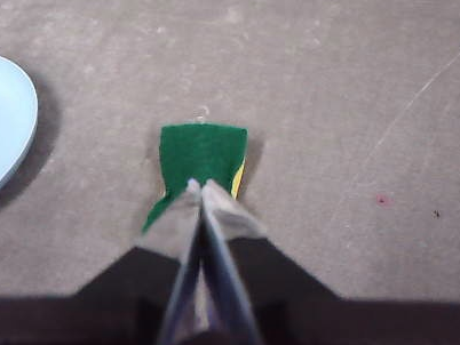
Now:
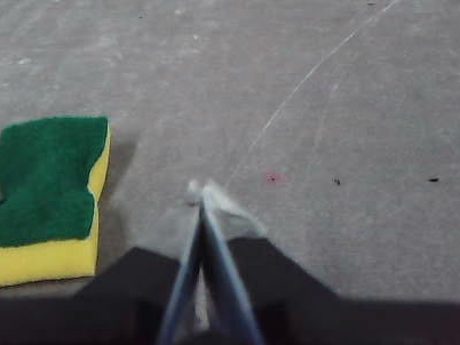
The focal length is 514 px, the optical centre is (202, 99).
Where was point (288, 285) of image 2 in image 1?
on the gripper
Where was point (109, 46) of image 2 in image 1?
[236, 22]
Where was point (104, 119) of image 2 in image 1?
[244, 129]
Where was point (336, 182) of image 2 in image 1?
[436, 214]
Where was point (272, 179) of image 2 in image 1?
[381, 201]
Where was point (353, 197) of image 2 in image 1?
[448, 231]
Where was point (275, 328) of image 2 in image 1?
on the gripper
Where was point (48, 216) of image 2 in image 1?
hidden
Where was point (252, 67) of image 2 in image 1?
[370, 71]
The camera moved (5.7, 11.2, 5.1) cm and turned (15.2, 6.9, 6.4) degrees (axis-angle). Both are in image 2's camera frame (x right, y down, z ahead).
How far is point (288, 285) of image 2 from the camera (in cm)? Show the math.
Same point in image 1: it moves with the camera, so can't triangulate
Estimated depth ≈ 8.4 cm
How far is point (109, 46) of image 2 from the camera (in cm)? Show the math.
Same point in image 1: (236, 22)
Lens distortion: small
With the camera's turn undone = (236, 22) rotated by (-15.2, -6.9, -6.4) degrees = (173, 159)
Parallax in y = 159 - 46 = 113 px
Pixels from centre = 159 - 99 = 60 px
Depth = (focal length * move down - pixels from centre * move ahead) / parallax = (514 * 11.2 - 60 * 5.1) / 113 = (5756.8 - 306) / 113 = 5450.8 / 113 = 48.2 cm
